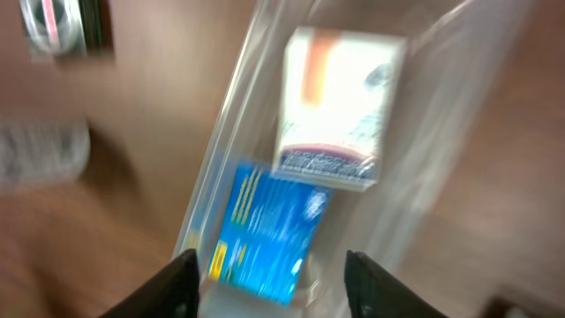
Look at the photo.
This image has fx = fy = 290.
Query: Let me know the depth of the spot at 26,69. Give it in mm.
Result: I'd say 288 millimetres.
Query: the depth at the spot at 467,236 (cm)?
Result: Approximately 26.0 centimetres.
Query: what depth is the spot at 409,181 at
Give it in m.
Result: That's 0.260 metres.
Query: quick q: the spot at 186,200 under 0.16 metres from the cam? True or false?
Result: false
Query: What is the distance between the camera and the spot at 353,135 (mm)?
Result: Maybe 214 millimetres.
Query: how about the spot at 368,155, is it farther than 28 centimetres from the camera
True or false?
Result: false
